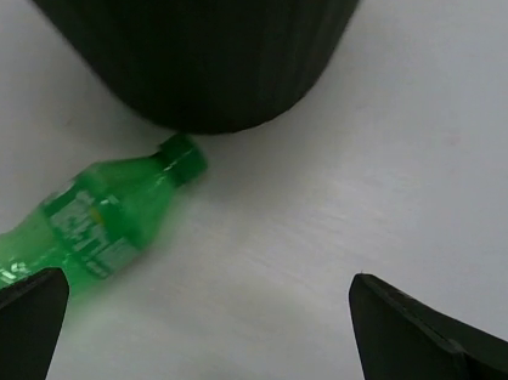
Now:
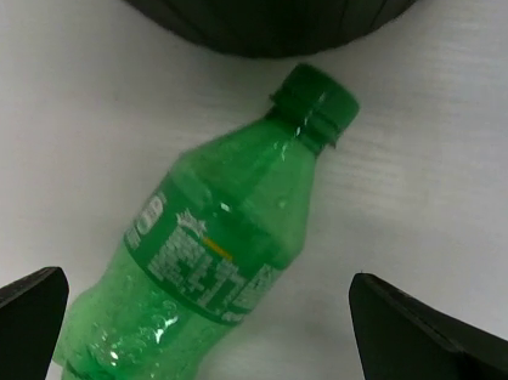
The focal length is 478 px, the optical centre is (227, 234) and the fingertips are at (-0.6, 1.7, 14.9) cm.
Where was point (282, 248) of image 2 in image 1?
[140, 234]
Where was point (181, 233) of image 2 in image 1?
[77, 202]
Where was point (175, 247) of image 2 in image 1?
[70, 209]
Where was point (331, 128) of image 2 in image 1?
[187, 173]
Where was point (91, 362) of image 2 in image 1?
out of view
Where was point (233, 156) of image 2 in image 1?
[126, 171]
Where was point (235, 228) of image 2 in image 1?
[114, 211]
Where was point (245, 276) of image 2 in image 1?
[109, 240]
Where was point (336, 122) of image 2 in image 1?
[191, 170]
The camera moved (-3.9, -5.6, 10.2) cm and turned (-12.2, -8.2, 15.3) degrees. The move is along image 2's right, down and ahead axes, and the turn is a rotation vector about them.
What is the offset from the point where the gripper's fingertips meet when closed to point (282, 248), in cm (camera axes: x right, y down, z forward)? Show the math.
In image 1: (140, 234)
Lens distortion: small
Corrected for the turn = (140, 234) rotated by (12.2, 8.2, -15.3) degrees = (197, 147)
Parallax in y = 147 - 248 = -101 px
Pixels from centre = 147 - 234 = -87 px
Depth = (focal length * move down - pixels from centre * move ahead) / parallax = (478 * (-5.6) - (-87) * 10.2) / (-101) = (-2676.8 - (-887.4)) / (-101) = -1789.4 / (-101) = 17.7 cm
Right of the camera = (x - centre x) * depth / focal length = (282 - 227) * 17.7 / 478 = 2.0 cm
Down from the camera = (y - centre y) * depth / focal length = (248 - 234) * 17.7 / 478 = 0.5 cm
From the fingertips = (right, down, depth) - fingertips = (2.0, 0.5, 17.7) - (-0.6, 1.7, 14.9) = (2.6, -1.2, 2.8) cm
If I closed now, would that point be between the fingertips? no
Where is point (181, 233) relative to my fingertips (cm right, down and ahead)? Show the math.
In image 1: (77, 202)
Lens distortion: small
Corrected for the turn = (77, 202) rotated by (12.2, 8.2, -15.3) degrees = (129, 133)
Parallax in y = 133 - 233 = -100 px
Pixels from centre = 133 - 234 = -101 px
Depth = (focal length * move down - pixels from centre * move ahead) / parallax = (478 * (-5.6) - (-101) * 10.2) / (-100) = (-2676.8 - (-1030.2)) / (-100) = -1646.6 / (-100) = 16.5 cm
Right of the camera = (x - centre x) * depth / focal length = (181 - 227) * 16.5 / 478 = -1.6 cm
Down from the camera = (y - centre y) * depth / focal length = (233 - 234) * 16.5 / 478 = 0.0 cm
From the fingertips = (right, down, depth) - fingertips = (-1.6, 0.0, 16.5) - (-0.6, 1.7, 14.9) = (-1.0, -1.7, 1.6) cm
If I closed now, would that point be between the fingertips? no
